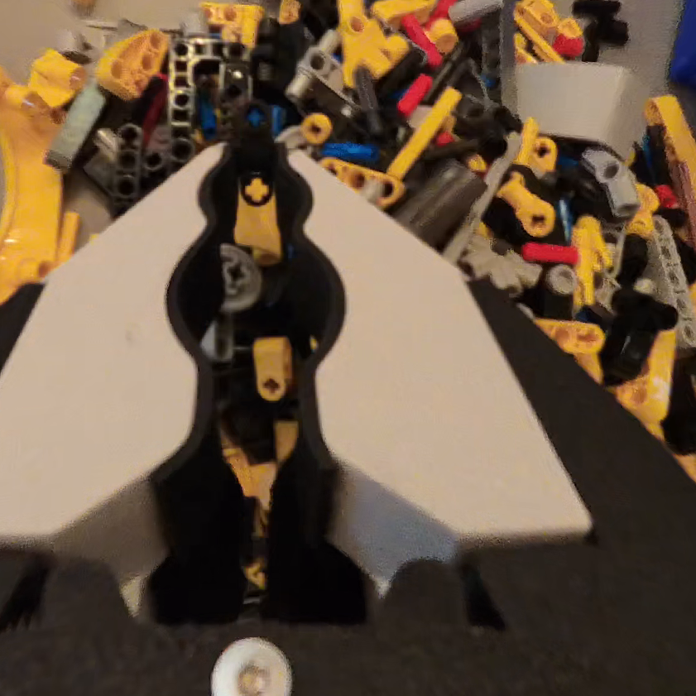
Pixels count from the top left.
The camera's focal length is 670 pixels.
Find the distance between the surface at column 292, row 333 and the camera. Answer in centimeters. Return JSON.
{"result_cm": 17.5}
please estimate depth for the surface at column 358, row 15
Answer in centimeters. Return JSON.
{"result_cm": 18.2}
Please tell me whether the surface at column 229, row 414 or the surface at column 281, row 195 is farther from the camera. Return JSON.
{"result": "surface at column 229, row 414"}
Tell me if the surface at column 348, row 348 is farther away than the surface at column 49, row 32. Return JSON.
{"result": false}
Say the depth of the surface at column 423, row 305. Answer in centimeters. Return JSON.
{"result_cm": 9.3}
Give the 3D distance separating the surface at column 292, row 333 and the surface at column 358, row 15. Answer in centimeters. Return JSON.
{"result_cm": 9.5}
If you measured straight from the surface at column 229, row 414 to the surface at column 281, row 195 with a ruler, what would you get (centimeters)? Return JSON.
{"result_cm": 7.5}
